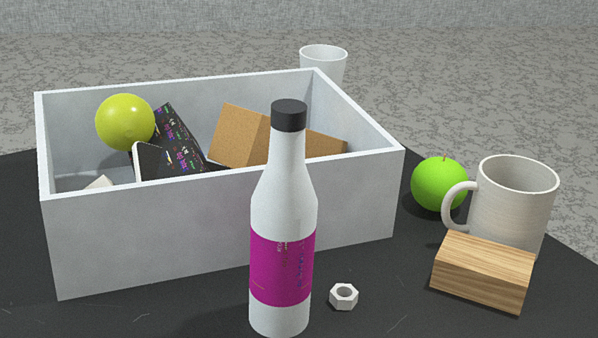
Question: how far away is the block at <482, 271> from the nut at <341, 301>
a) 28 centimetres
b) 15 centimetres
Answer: b

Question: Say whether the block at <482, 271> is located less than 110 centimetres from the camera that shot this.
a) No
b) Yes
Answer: b

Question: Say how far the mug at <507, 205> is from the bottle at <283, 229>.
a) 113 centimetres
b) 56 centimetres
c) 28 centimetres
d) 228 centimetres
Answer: c

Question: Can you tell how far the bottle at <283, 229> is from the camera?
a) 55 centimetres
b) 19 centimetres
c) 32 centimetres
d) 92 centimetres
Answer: a

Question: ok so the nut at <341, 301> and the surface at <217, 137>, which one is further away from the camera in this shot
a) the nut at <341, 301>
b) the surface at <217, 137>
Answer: b

